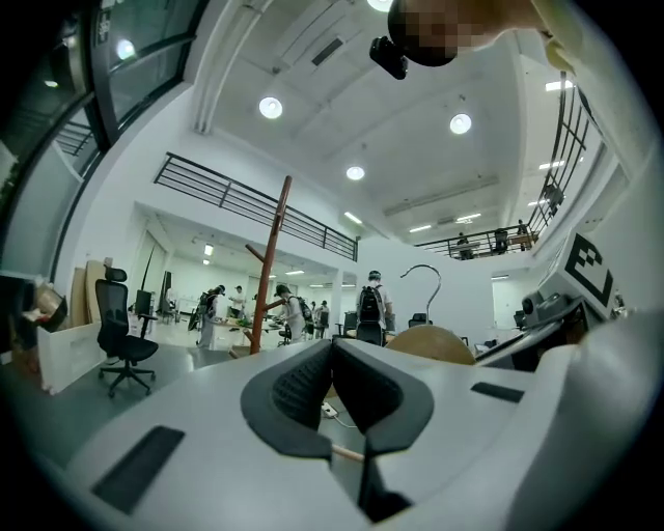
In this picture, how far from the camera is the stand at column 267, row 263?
Around 0.58 m

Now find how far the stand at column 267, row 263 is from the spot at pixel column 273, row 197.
Around 4.21 m

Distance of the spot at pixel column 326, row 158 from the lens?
Around 4.65 m

